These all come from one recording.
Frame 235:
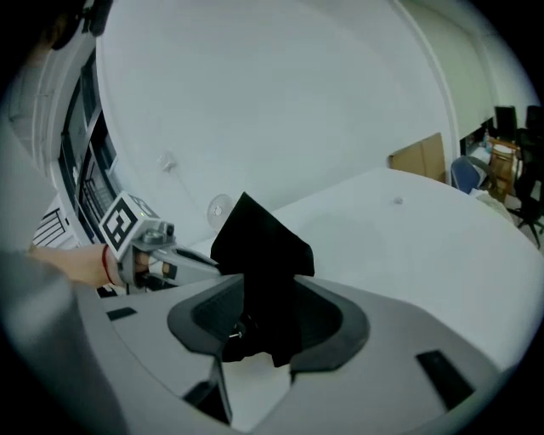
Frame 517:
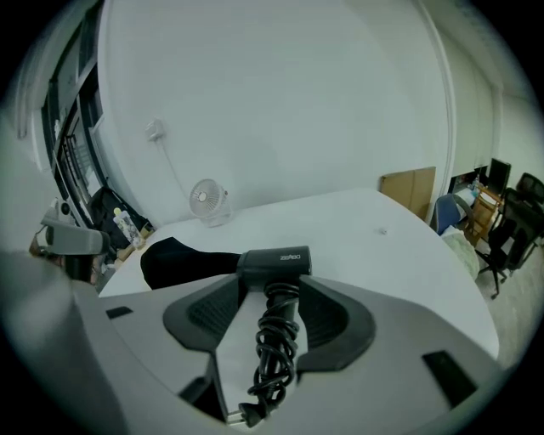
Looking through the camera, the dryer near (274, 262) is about 0.180 m away.
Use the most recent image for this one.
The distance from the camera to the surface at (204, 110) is 0.423 m.
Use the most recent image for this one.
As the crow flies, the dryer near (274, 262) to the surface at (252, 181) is 0.478 m.
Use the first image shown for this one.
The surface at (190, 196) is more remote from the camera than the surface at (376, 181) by 0.332 m.
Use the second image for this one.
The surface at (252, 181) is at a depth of 0.591 m.
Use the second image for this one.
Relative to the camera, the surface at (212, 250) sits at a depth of 0.361 m.
